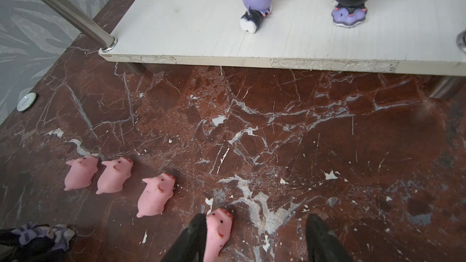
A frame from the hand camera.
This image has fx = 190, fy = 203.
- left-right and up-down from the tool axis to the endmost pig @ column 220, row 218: left by 3.5 cm, down by 8.5 cm
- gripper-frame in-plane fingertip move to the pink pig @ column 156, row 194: left by 11.4 cm, down by 8.7 cm
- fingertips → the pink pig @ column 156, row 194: 17.2 cm
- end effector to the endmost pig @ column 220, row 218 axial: 6.4 cm
